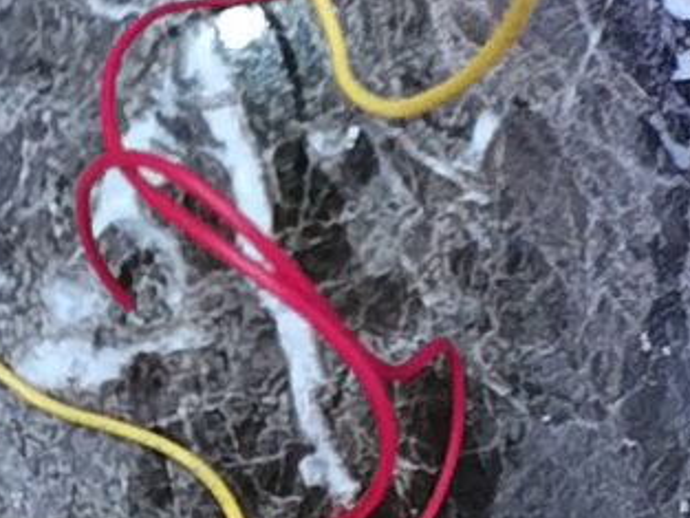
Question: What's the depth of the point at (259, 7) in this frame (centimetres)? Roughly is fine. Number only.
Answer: 11

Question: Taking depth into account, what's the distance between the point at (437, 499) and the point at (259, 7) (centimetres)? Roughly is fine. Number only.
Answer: 8

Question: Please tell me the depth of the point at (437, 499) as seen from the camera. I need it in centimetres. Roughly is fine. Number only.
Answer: 11

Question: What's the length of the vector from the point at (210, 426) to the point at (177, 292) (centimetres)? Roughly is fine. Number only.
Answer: 2

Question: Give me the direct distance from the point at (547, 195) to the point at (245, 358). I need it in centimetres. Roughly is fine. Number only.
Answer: 6

